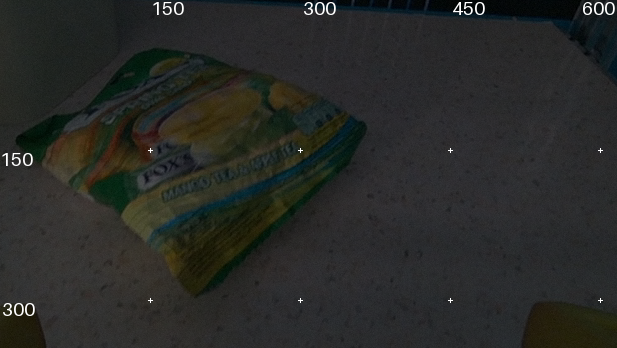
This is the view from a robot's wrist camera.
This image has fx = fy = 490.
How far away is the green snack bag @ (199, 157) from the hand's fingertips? 0.127m
